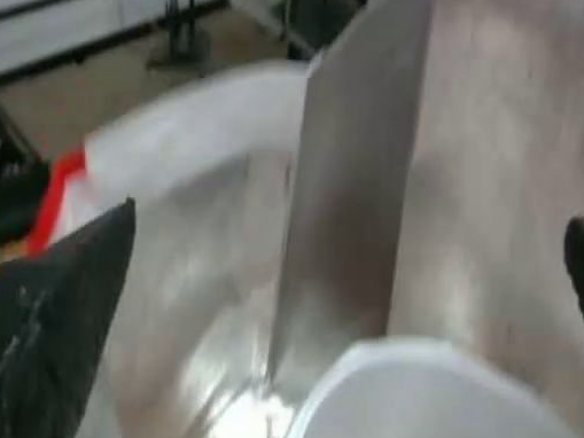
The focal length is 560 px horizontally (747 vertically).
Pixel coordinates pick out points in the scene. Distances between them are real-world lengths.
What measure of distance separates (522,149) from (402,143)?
6.4 cm

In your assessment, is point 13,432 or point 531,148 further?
point 531,148

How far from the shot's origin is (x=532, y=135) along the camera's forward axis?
0.281m

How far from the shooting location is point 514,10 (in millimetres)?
259

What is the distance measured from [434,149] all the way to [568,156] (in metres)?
0.070

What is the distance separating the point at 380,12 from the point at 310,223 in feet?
0.275

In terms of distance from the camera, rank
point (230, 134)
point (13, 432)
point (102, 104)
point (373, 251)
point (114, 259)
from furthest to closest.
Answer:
point (102, 104)
point (373, 251)
point (230, 134)
point (114, 259)
point (13, 432)

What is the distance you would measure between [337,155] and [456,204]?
0.085 m

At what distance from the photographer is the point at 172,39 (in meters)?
3.027

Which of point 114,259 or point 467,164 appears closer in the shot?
point 114,259

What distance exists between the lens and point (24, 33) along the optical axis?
8.880 feet

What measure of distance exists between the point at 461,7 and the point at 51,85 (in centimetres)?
283.9

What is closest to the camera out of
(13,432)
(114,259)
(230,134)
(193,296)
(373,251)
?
(13,432)

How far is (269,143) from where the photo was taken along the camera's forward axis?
0.786ft

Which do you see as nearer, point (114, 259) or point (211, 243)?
point (114, 259)

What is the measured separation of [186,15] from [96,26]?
483mm

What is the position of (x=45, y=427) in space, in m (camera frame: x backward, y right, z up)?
(-0.092, -0.041, -0.026)

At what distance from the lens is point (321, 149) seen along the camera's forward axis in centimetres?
26.5

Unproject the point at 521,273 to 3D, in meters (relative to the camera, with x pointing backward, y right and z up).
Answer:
(-0.304, 0.127, -0.023)

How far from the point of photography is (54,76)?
9.338 ft

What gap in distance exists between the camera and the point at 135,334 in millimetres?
261

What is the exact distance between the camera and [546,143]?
27.9 cm

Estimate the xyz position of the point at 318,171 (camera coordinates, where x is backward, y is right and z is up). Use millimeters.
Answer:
(-271, 13, 17)
